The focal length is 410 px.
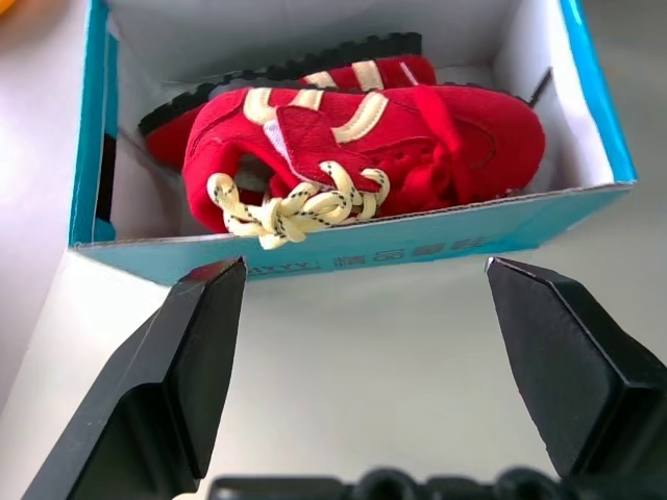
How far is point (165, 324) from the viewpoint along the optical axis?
0.224 feet

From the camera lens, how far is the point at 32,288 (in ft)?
0.742

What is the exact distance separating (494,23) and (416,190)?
0.122 m

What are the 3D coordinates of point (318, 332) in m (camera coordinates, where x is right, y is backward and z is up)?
(-0.008, -0.207, -0.041)

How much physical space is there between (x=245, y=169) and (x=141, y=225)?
0.063 metres

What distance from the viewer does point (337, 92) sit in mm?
172

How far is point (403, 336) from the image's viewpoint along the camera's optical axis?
202 mm

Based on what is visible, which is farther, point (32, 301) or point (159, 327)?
point (32, 301)

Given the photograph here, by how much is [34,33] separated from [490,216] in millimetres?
314

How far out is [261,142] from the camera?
6.34 inches

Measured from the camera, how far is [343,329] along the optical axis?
8.13 inches

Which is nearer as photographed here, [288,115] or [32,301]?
[288,115]

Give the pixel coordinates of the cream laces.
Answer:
(297, 208)

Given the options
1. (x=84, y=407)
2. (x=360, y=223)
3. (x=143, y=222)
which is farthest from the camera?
(x=143, y=222)

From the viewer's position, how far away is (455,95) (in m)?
0.171

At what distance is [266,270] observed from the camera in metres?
0.199

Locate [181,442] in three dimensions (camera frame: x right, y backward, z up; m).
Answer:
(-0.024, -0.065, -0.031)

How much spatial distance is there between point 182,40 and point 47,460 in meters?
0.218
